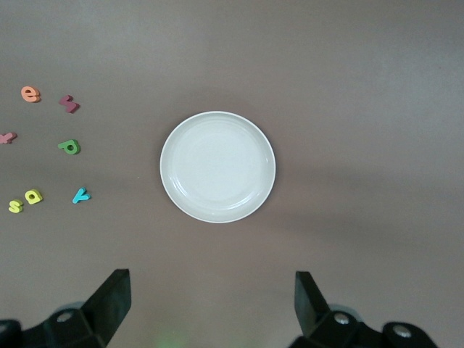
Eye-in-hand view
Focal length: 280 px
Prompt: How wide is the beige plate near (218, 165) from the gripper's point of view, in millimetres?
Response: roughly 199 millimetres

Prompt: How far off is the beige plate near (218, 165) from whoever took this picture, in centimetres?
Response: roughly 50.1 centimetres

